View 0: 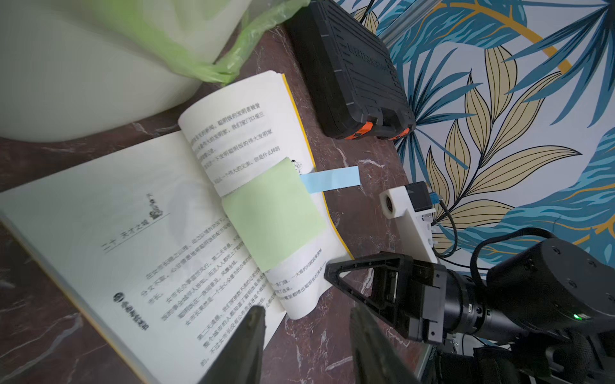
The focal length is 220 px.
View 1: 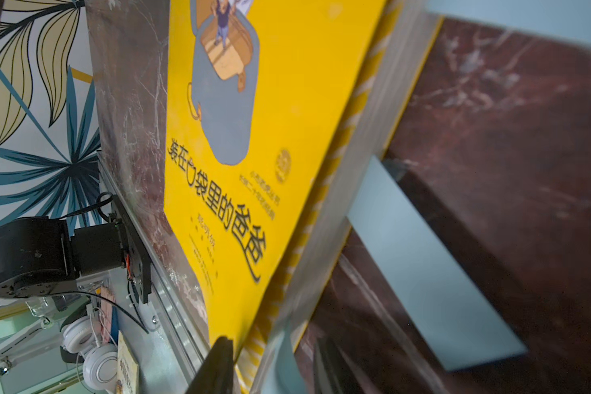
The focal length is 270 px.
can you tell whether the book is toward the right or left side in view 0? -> left
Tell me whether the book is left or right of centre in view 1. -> left
